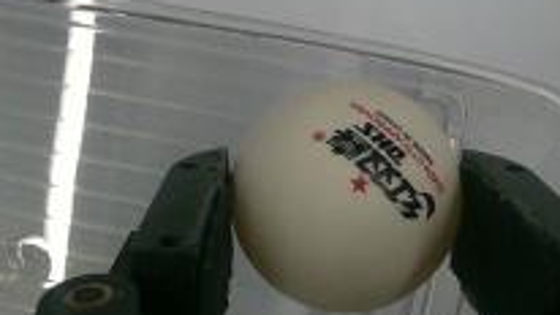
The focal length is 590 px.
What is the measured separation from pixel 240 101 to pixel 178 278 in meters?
0.119

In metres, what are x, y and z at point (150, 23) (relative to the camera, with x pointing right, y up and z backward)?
(-0.039, 0.041, -0.182)

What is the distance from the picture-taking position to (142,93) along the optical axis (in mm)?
186

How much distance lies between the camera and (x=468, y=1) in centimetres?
17.6

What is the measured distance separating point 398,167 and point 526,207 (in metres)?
0.018

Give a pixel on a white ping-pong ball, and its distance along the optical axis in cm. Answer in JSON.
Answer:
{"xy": [346, 196], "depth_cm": 8.0}

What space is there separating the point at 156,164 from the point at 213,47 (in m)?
0.041

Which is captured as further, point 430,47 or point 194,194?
point 430,47

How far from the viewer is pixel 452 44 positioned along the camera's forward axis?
0.586 ft

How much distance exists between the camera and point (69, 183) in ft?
0.633

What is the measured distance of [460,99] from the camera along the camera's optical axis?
18.2 cm

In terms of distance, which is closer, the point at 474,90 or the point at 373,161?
the point at 373,161

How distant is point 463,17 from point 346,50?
0.120 feet

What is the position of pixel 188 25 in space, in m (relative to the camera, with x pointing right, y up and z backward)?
(-0.028, 0.040, -0.182)

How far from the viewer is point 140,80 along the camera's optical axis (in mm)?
185

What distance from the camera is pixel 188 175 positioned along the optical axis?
0.091m

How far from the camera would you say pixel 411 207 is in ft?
0.264
